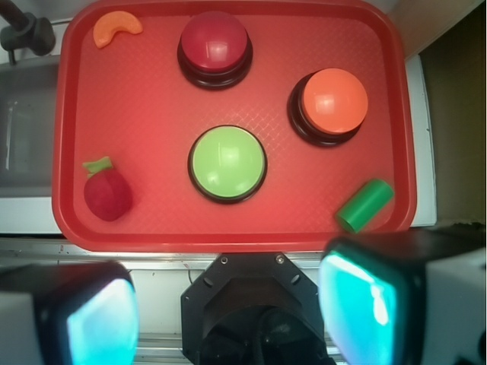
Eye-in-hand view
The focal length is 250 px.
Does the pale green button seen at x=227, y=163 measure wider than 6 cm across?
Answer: Yes.
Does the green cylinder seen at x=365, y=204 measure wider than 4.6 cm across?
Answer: No.
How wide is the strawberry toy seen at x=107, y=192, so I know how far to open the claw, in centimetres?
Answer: Roughly 4.4 cm.
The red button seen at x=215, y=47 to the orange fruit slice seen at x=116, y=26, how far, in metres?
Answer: Roughly 0.129 m.
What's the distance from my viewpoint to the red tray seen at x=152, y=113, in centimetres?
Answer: Roughly 28.5 cm.
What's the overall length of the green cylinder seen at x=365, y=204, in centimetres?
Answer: Roughly 6.6 cm.
